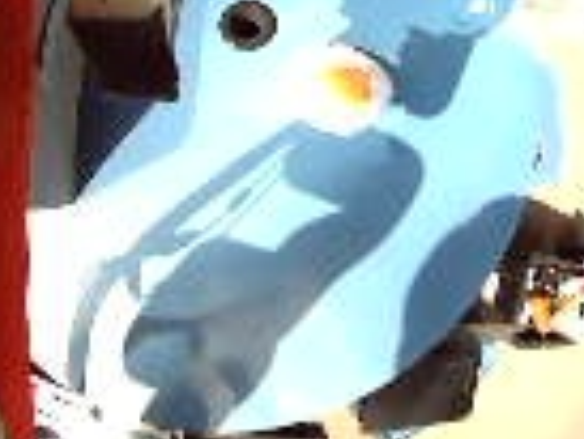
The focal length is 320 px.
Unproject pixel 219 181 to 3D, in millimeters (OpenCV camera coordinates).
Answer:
(-88, -44, 407)

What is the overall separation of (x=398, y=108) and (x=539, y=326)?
123.5 centimetres

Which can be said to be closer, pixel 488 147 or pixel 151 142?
pixel 151 142

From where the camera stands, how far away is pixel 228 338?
42.5 centimetres

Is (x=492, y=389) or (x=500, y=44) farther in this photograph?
(x=492, y=389)

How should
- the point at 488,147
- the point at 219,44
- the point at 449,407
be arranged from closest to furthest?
the point at 219,44, the point at 488,147, the point at 449,407

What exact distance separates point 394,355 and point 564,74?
5.986ft

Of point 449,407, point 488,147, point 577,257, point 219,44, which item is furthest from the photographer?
point 577,257

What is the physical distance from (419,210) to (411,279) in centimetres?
10.1

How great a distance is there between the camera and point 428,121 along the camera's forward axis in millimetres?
428

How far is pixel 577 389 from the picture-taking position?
1448mm

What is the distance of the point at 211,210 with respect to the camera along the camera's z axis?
1.343ft

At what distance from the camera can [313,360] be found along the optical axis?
1.446 ft

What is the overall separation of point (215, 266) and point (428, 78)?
390 millimetres

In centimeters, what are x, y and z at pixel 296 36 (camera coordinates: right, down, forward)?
(-1.1, -23.5, 39.6)

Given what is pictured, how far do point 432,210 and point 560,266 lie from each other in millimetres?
1093

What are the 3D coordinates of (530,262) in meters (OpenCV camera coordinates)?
(0.879, 0.196, 0.993)

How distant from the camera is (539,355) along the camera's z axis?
1357mm

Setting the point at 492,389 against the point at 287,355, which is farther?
the point at 492,389

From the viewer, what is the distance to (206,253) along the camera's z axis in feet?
1.356

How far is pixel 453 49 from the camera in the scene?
1.373ft

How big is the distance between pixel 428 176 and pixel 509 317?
1009mm

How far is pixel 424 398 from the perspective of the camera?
76.9cm
